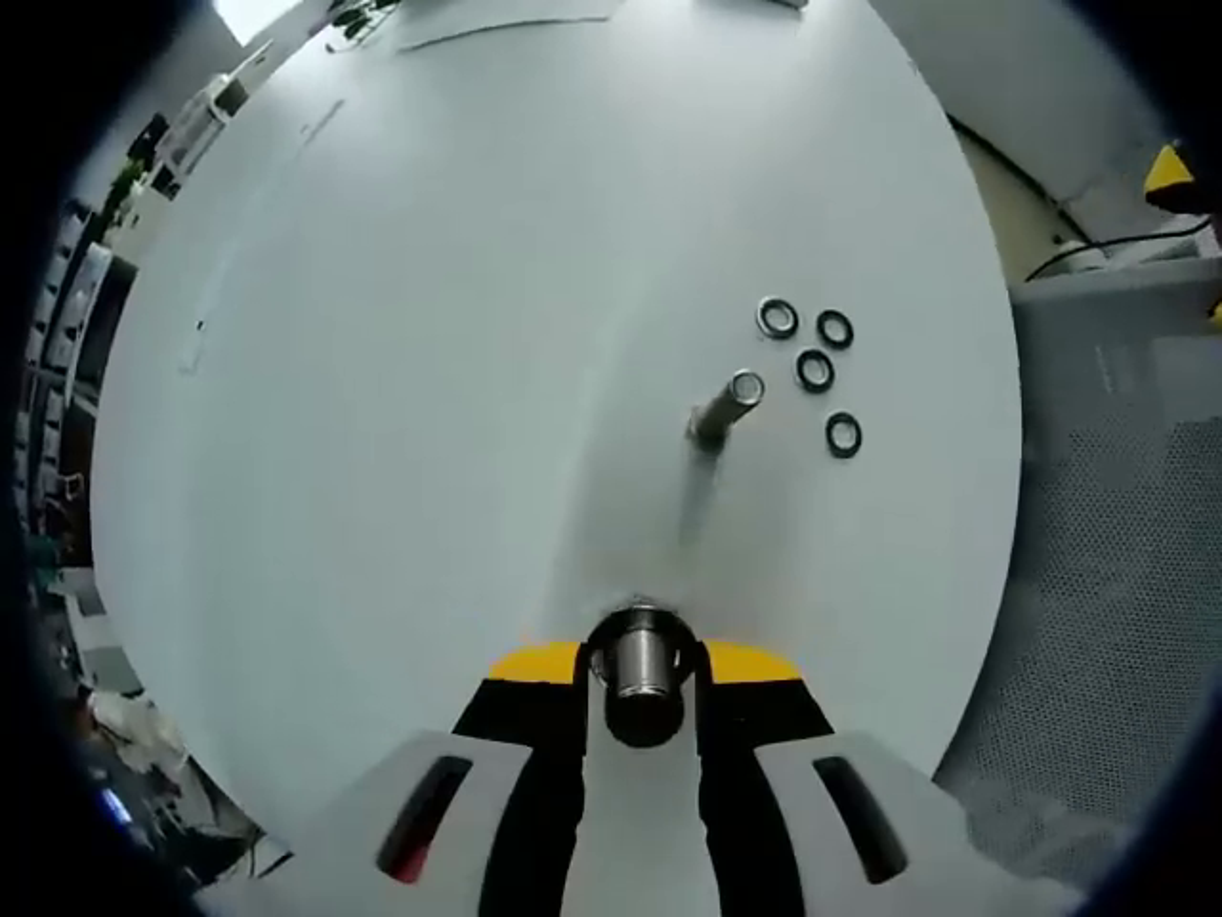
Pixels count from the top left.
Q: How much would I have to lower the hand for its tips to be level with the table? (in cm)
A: 2.9 centimeters.
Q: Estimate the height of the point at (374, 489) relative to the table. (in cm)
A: 0.0 centimeters.
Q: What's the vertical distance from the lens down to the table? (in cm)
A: 15.6 centimeters.
